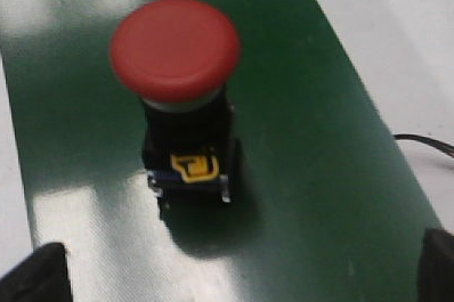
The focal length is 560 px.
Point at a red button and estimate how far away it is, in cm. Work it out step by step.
Position in the image: (173, 50)
Opposite edges: (111, 50), (238, 50)
Span in the image = 238 - 111 = 127 px
Real span ≈ 2.9 cm
Distance = focal length * real span / span in the image = 560 * 2.9 / 127 = 12.8 cm
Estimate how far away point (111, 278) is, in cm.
20.2
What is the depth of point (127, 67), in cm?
12.6
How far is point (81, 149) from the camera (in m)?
0.23
